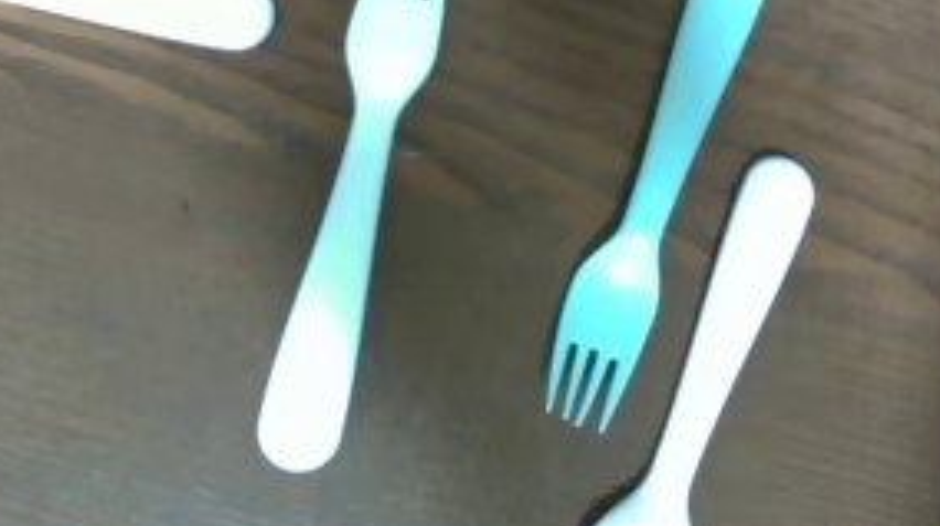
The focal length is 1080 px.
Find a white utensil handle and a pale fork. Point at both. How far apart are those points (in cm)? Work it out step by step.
White utensil handle: at (776, 203), depth ~ 32.0 cm
Pale fork: at (392, 38), depth ~ 31.1 cm
Difference across the image ~ 12.3 cm
Depth difference = 32.0 - 31.1 = 0.9 cm
Total distance = sqrt(difference across the image**2 + depth difference**2) = sqrt(12.3**2 + 0.9**2) = 12.3 cm
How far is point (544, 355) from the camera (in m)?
0.31
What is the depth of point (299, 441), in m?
0.29
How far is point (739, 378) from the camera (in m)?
0.31
